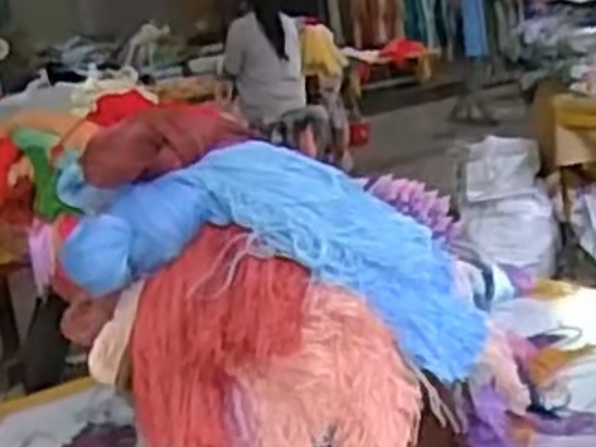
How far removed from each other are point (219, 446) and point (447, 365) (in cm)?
22.9

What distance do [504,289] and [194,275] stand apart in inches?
25.51

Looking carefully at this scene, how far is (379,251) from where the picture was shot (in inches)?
43.48

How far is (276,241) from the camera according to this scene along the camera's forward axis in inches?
40.75

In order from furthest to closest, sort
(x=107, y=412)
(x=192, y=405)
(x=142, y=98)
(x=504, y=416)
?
(x=142, y=98), (x=107, y=412), (x=504, y=416), (x=192, y=405)

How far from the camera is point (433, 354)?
3.499 feet

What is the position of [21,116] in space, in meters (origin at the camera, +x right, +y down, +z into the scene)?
(-0.705, -0.271, 2.846)

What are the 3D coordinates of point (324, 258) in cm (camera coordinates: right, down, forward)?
(2.5, 3.3, 106.0)

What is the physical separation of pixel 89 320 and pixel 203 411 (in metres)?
0.230

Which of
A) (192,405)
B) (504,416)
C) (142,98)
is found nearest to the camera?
(192,405)

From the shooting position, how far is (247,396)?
3.347 ft

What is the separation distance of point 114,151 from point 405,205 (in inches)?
20.24

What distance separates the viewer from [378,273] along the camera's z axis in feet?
3.580

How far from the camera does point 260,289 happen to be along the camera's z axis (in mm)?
1019

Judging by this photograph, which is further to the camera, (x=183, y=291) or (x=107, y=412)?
(x=107, y=412)

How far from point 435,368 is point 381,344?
0.059 meters

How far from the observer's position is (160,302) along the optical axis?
1.051 metres

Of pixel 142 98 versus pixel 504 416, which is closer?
pixel 504 416

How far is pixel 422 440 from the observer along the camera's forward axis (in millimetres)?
1025

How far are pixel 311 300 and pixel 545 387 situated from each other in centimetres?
36.1

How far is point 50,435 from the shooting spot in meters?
1.291

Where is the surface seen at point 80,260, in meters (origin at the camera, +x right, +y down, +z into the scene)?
(-0.209, 0.035, 1.069)

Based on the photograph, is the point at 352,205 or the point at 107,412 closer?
the point at 352,205
